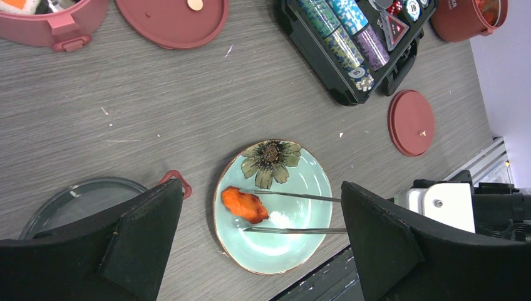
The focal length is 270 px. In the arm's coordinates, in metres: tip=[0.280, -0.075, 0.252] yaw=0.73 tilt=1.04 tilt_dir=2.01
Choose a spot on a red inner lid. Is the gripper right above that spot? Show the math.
Red inner lid: pixel (178, 27)
Where the gripper would land: (184, 180)
Error right in the picture ~ -0.017 m
Error up in the picture ~ 0.203 m
Picture right, in the arm's axes = (cos(yaw), sin(yaw)) = (cos(0.73), sin(0.73)) = (0.745, 0.667)
Picture up, in the arm's axes = (-sin(yaw), cos(yaw)) = (-0.667, 0.745)
Move = error right * picture right + error up * picture up = -0.017 * (0.745, 0.667) + 0.203 * (-0.667, 0.745) = (-0.148, 0.140) m
Target = tip + move = (0.280, -0.075) + (-0.148, 0.140) = (0.132, 0.065) m
Length of the move = sqrt((-0.148)**2 + 0.140**2) = 0.204 m
Lined up (within 0.02 m)? 0.204 >= 0.02, so no
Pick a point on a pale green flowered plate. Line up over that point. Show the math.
Pale green flowered plate: pixel (268, 253)
Where the gripper would land: (184, 180)
Error right in the picture ~ 0.124 m
Error up in the picture ~ -0.109 m
Picture right, in the arm's axes = (cos(yaw), sin(yaw)) = (cos(0.73), sin(0.73)) = (0.745, 0.667)
Picture up, in the arm's axes = (-sin(yaw), cos(yaw)) = (-0.667, 0.745)
Move = error right * picture right + error up * picture up = 0.124 * (0.745, 0.667) + (-0.109) * (-0.667, 0.745) = (0.165, 0.002) m
Target = tip + move = (0.280, -0.075) + (0.165, 0.002) = (0.445, -0.073) m
Length of the move = sqrt(0.165**2 + 0.002**2) = 0.165 m
Already lined up (within 0.02 m)? 0.165 >= 0.02, so no
